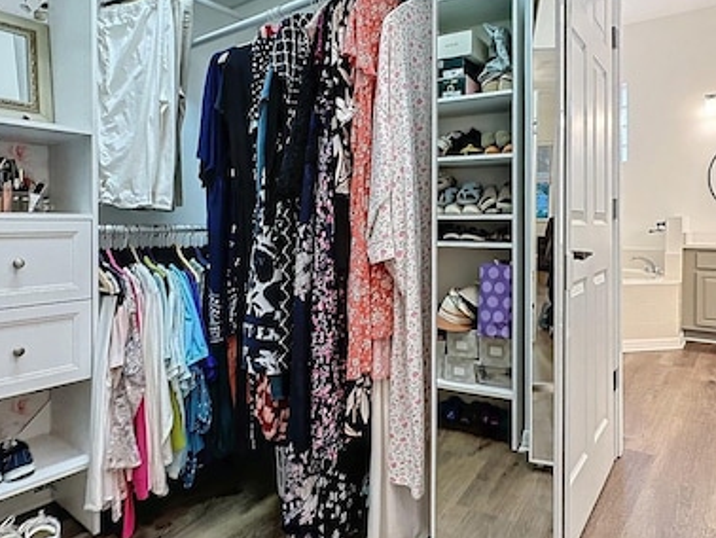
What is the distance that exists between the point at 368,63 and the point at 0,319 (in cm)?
116

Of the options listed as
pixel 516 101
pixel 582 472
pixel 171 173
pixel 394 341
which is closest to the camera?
pixel 516 101

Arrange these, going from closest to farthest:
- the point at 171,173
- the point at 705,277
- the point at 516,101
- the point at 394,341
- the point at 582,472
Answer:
the point at 516,101 → the point at 394,341 → the point at 582,472 → the point at 171,173 → the point at 705,277

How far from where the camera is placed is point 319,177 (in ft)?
4.16

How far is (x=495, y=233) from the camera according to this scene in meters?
1.12

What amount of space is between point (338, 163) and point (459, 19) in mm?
453

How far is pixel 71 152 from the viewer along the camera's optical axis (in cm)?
163

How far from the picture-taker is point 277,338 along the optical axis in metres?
1.35

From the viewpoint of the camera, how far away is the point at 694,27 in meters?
3.72

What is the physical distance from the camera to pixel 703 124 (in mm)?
3850

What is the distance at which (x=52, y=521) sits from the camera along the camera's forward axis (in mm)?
1623

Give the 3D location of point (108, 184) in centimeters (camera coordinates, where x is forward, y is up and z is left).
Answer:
(164, 28, 78)

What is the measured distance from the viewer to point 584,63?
112 centimetres

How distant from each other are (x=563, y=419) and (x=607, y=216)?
2.55ft

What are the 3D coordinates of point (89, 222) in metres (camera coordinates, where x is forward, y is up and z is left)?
(1.55, 0.15, 0.78)

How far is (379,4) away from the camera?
1204mm

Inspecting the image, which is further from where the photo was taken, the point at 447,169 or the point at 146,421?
the point at 146,421

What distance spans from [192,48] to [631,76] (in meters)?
3.75

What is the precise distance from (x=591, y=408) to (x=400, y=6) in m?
1.30

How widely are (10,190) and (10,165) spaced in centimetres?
11

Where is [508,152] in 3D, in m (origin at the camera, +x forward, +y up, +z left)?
(1.07, 0.27, -0.35)

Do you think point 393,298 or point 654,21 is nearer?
point 393,298

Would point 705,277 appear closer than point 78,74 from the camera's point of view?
No
